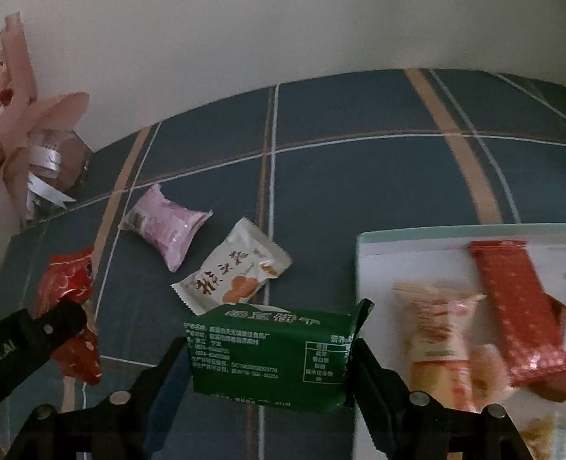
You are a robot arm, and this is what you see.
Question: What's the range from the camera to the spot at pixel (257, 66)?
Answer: 36.1cm

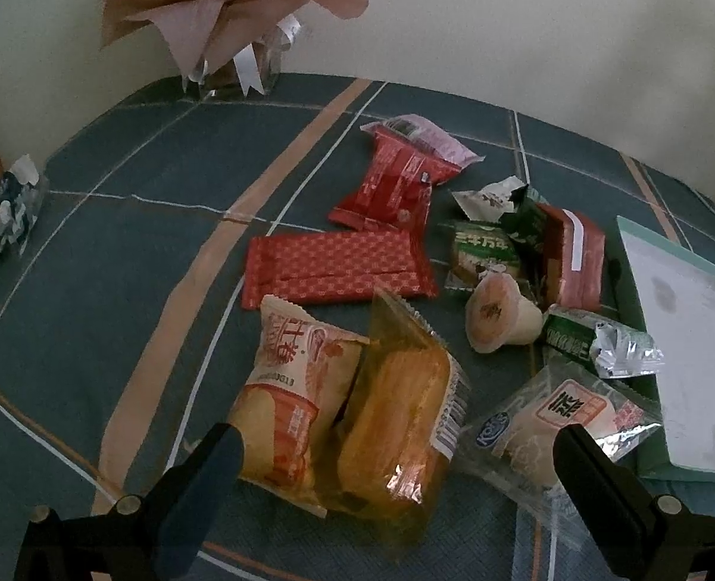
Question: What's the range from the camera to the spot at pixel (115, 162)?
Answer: 33.5cm

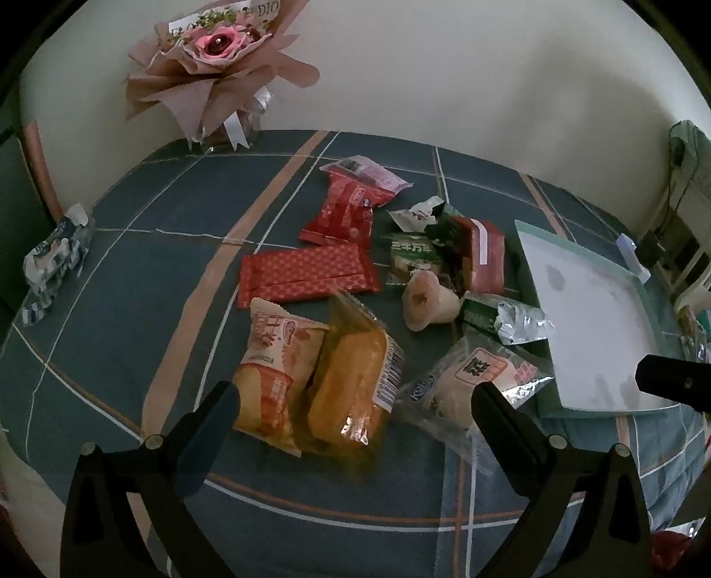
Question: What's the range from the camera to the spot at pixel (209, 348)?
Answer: 18.9cm

